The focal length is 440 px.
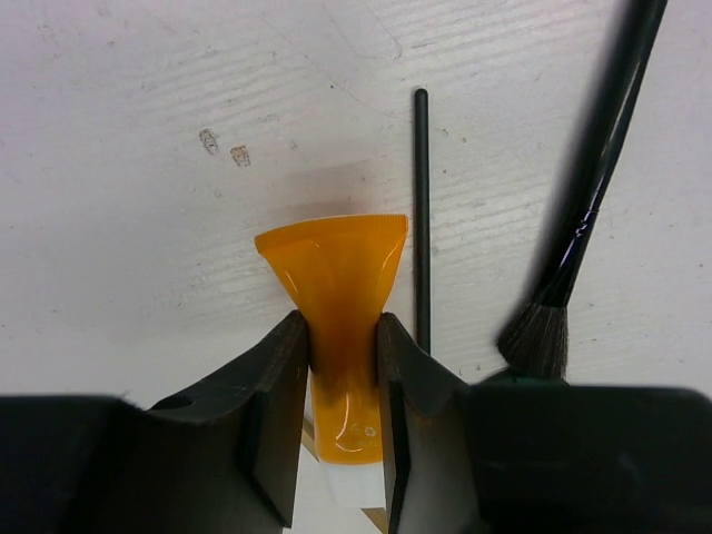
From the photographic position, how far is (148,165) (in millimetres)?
144

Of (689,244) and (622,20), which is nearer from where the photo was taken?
(622,20)

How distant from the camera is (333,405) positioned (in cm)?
14.4

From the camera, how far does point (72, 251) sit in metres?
0.155

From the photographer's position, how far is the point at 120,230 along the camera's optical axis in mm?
153

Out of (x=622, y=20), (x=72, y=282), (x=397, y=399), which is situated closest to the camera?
(x=397, y=399)

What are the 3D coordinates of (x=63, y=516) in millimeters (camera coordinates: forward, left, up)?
(31, 21, -17)

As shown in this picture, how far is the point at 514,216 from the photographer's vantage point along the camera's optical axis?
0.520ft

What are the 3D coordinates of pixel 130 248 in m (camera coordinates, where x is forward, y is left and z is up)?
(0.156, 0.082, 0.009)

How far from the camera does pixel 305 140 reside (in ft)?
0.472

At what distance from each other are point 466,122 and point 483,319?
7.7cm

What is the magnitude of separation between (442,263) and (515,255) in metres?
0.028

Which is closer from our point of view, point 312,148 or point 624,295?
point 312,148

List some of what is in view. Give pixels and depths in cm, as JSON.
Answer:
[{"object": "orange wedge", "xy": [334, 256], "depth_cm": 12.8}, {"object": "fluffy black brush", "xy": [540, 328], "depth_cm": 16.9}, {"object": "thin black brush handle", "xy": [422, 211], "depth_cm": 15.4}]

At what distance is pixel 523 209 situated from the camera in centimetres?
15.8

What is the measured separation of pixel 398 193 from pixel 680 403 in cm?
12.5

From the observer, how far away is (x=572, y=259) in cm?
15.8

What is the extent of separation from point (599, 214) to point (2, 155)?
0.679ft
